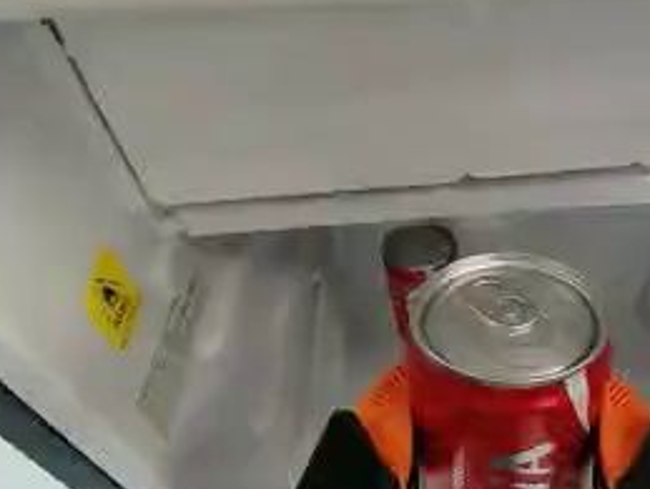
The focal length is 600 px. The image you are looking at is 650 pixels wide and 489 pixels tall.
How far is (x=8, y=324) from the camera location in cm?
22.0

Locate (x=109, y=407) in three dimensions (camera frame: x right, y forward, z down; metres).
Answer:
(-0.079, 0.259, 0.063)

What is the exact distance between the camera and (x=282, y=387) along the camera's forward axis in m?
0.436

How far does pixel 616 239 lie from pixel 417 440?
21.09 inches

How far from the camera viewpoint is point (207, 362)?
0.336 meters

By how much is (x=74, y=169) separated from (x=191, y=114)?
4.5 centimetres

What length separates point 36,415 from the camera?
0.819 ft

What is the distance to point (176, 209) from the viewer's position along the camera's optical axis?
267 mm

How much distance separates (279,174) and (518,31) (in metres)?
0.105

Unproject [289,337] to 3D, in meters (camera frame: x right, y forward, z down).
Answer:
(-0.023, 0.468, 0.069)

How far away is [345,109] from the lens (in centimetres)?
22.3

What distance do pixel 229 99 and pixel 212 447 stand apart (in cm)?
18.8

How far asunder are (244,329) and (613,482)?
28.3cm

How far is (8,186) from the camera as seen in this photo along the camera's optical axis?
0.216 metres

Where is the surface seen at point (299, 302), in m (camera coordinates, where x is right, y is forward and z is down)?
(-0.017, 0.509, 0.047)

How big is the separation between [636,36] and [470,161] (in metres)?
0.078

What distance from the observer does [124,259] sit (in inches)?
10.74

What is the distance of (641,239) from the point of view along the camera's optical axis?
0.609 meters
